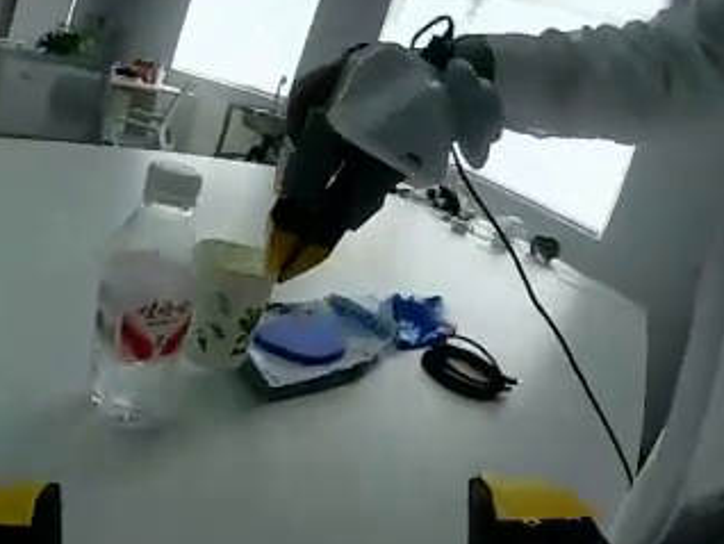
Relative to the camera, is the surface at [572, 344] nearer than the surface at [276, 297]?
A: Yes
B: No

B

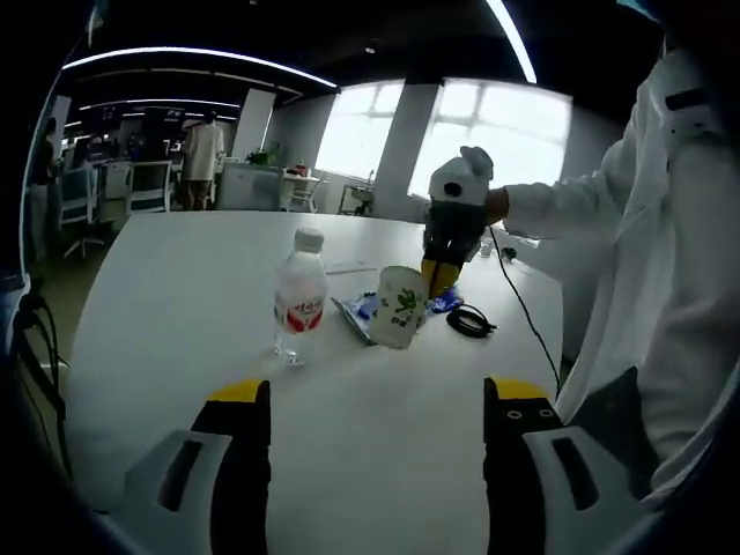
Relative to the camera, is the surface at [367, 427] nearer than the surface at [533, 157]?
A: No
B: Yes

B

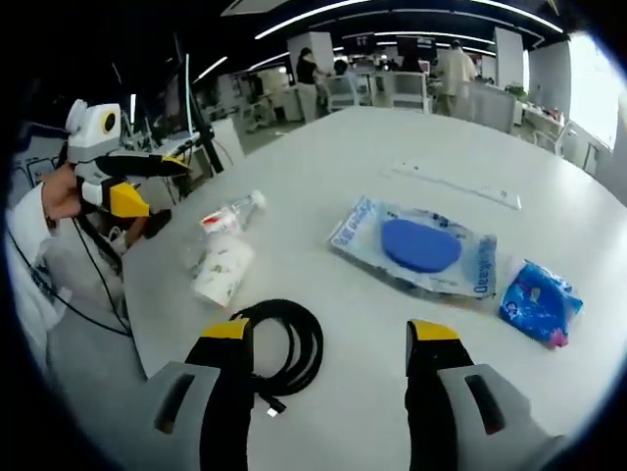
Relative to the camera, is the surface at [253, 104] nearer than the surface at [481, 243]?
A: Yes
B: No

B

